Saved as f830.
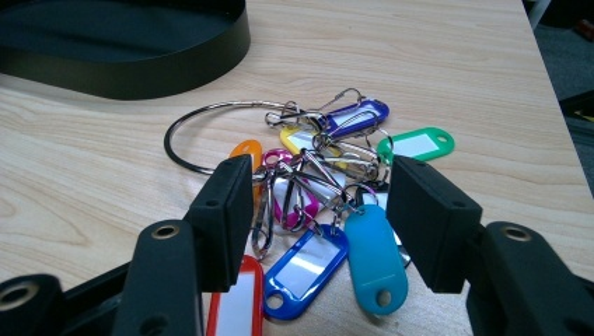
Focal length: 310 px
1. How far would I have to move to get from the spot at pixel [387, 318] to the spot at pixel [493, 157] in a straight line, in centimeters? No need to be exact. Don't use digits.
eleven centimetres
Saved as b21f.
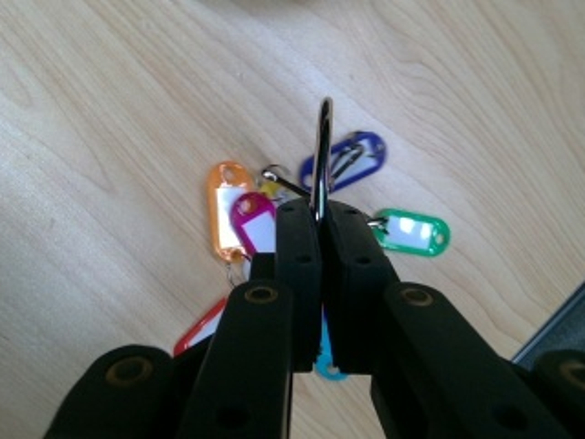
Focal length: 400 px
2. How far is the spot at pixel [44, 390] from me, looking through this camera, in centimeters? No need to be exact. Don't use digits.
eighteen centimetres
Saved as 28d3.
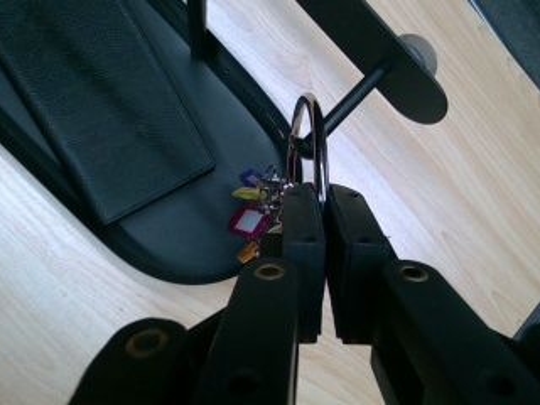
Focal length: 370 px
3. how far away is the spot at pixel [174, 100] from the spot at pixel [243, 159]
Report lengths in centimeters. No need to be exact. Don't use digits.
seven centimetres
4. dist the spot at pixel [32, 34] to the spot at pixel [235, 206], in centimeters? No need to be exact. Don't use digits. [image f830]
thirty-four centimetres
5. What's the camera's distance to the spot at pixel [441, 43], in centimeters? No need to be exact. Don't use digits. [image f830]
twenty-six centimetres
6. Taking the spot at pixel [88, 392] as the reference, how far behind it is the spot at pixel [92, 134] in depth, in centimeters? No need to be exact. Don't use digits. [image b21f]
twelve centimetres
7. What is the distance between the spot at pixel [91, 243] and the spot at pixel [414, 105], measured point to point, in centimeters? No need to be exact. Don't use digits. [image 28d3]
twenty-five centimetres
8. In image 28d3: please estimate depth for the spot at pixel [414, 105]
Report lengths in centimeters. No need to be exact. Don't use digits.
twelve centimetres
